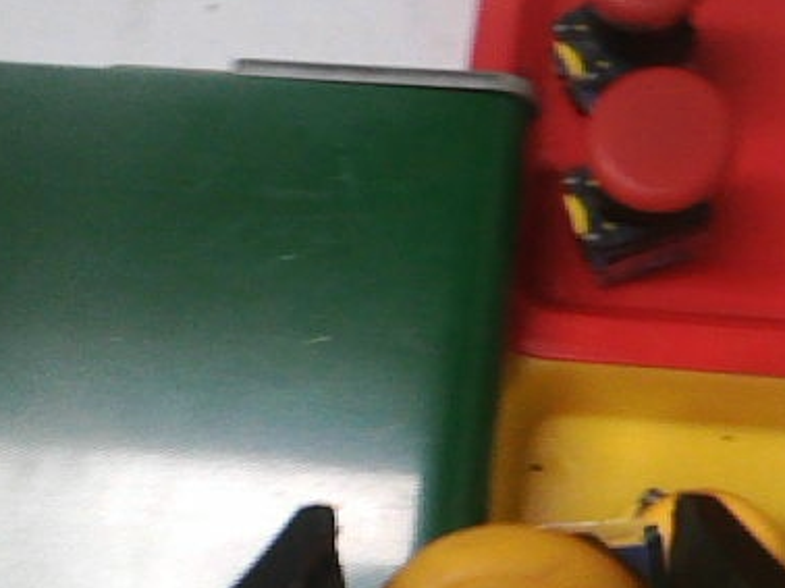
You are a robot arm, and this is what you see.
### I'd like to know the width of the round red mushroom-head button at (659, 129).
3.4 centimetres

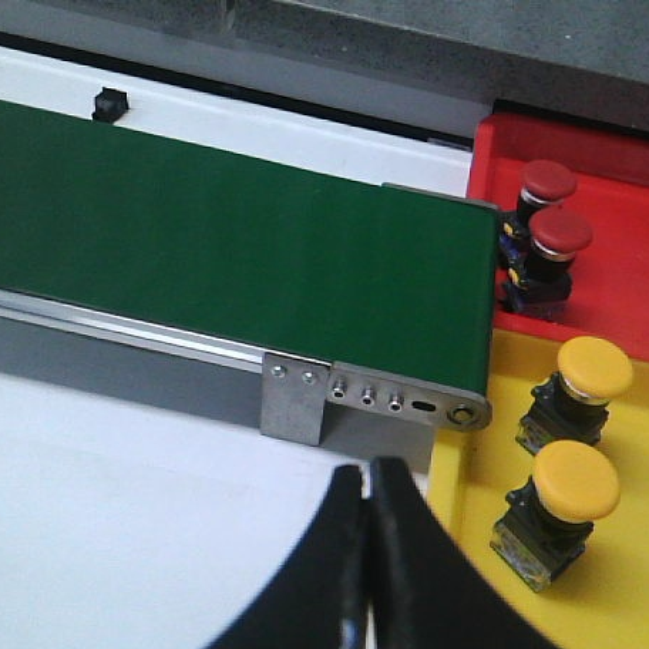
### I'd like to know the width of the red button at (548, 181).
3.4 centimetres

